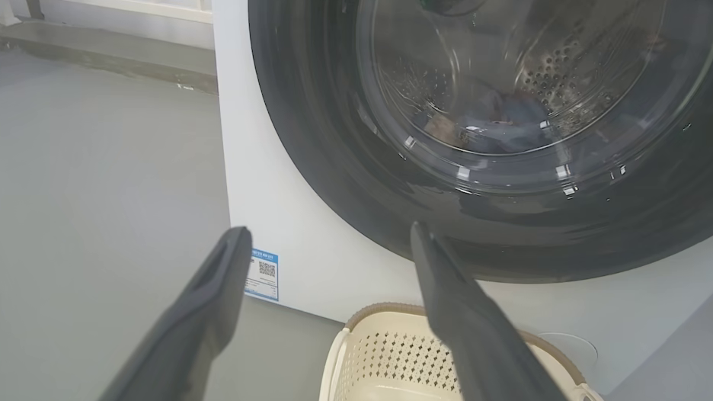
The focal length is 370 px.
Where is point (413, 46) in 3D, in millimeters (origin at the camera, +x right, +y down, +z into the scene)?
(58, -154, 371)

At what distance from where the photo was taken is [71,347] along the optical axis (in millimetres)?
526

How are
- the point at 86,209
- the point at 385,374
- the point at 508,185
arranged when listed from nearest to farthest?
1. the point at 508,185
2. the point at 385,374
3. the point at 86,209

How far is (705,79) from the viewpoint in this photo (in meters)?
0.30

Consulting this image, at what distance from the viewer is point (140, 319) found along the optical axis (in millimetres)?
579

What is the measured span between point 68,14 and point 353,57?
1.63 m

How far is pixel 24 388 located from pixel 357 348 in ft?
1.49

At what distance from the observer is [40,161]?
0.88 meters

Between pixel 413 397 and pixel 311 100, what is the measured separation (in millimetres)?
446

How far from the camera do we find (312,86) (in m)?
0.37

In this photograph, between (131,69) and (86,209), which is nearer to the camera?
(86,209)

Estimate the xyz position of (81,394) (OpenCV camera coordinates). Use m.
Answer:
(-0.368, 0.261, 0.474)

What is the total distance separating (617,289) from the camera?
17.54 inches

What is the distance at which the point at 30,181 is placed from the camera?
2.677 feet

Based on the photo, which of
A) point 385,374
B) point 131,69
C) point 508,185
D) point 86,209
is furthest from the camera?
point 131,69

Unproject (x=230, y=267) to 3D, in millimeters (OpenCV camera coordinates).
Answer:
(-29, 16, 86)

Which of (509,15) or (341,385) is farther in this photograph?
(341,385)

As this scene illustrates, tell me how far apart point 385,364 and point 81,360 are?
438 mm

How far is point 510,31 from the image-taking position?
0.34 m

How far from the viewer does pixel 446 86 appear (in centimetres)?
38.5

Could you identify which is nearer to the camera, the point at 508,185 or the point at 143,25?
the point at 508,185

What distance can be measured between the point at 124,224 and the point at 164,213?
8.0cm

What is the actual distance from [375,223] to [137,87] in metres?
1.23
